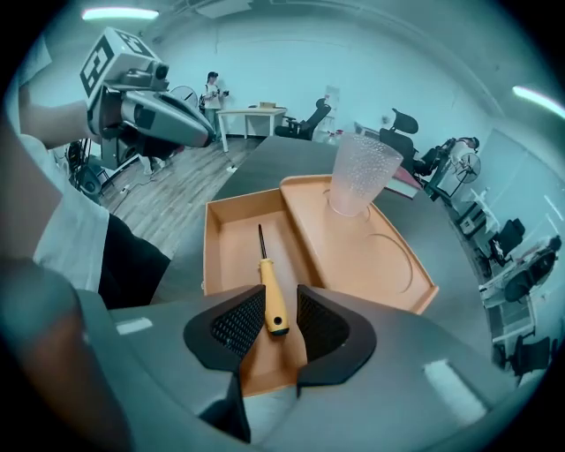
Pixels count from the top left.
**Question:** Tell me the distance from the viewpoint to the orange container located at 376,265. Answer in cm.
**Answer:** about 13.1 centimetres

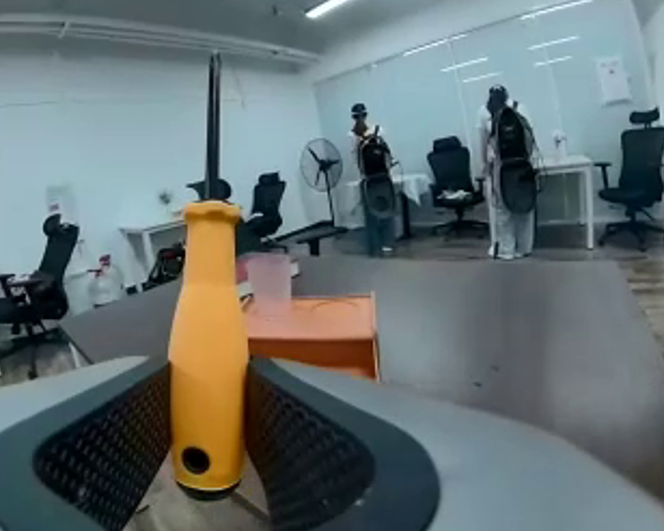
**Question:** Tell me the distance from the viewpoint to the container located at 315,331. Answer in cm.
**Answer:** about 51.1 centimetres

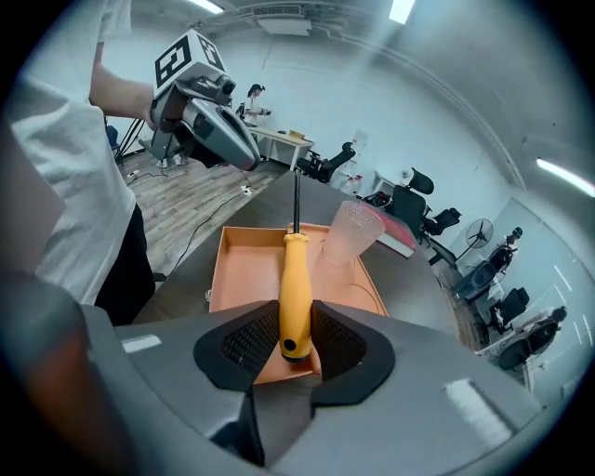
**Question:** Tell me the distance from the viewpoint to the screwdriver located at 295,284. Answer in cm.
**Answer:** about 10.3 centimetres

